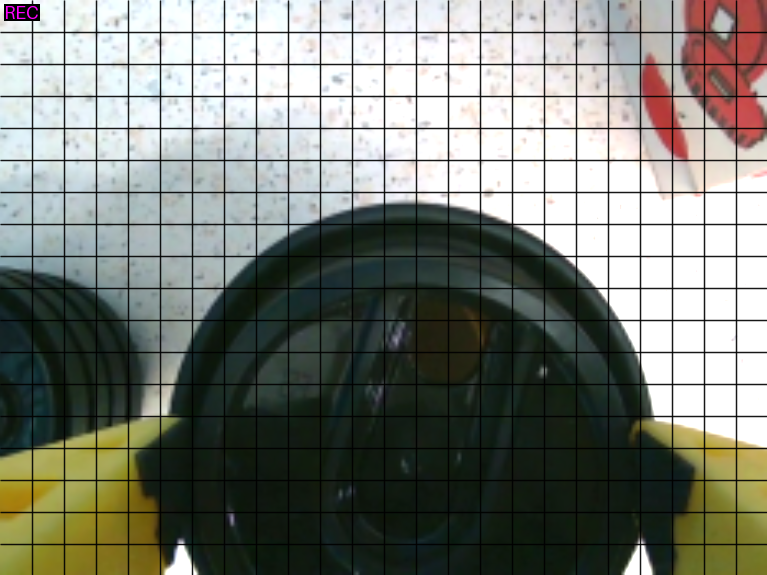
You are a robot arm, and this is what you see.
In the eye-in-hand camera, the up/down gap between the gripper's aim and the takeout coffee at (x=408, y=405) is 1.1 cm up.
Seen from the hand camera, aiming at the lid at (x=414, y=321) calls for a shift up.
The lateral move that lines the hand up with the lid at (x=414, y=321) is 0.1 cm to the right.
